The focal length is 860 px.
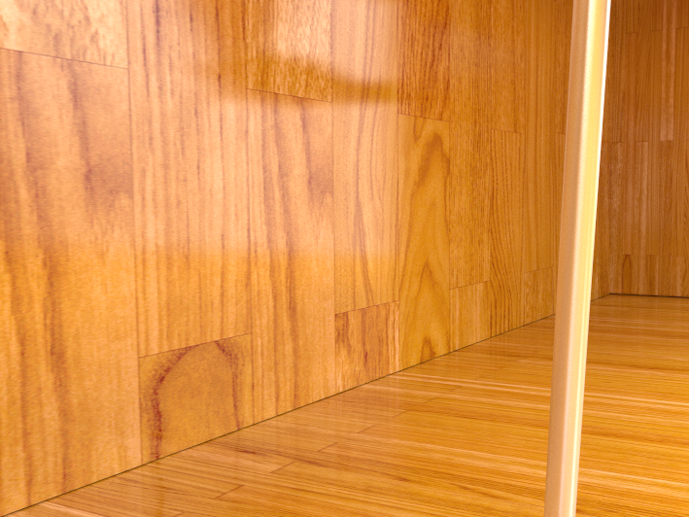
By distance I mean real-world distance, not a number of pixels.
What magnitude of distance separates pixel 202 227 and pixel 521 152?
629 millimetres

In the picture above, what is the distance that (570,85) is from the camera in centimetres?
29

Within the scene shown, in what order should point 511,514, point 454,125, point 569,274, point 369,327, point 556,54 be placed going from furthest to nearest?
point 556,54, point 454,125, point 369,327, point 511,514, point 569,274

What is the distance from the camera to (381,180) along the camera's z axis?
83 centimetres

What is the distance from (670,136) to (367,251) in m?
0.85

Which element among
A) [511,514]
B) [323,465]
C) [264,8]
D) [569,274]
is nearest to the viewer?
[569,274]

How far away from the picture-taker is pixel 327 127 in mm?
746

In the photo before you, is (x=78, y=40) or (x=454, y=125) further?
(x=454, y=125)

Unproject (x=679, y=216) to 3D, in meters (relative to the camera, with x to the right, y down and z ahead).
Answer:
(0.57, -0.07, 1.45)

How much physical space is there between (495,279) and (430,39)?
12.6 inches

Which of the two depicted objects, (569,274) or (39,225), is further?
(39,225)

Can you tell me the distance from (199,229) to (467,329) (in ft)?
1.56

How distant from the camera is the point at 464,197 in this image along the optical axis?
3.24ft

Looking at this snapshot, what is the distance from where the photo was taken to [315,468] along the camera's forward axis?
22.0 inches

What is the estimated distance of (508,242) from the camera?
1.11 meters

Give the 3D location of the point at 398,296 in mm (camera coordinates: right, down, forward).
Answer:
(55, 39, 862)

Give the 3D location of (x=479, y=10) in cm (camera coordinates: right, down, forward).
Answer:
(16, -29, 101)

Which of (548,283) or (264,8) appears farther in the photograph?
(548,283)

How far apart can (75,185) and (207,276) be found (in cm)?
13

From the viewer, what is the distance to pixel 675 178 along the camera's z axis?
1447 mm

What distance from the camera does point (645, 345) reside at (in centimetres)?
100

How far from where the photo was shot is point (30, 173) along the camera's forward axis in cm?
49

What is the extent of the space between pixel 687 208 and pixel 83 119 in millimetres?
1174
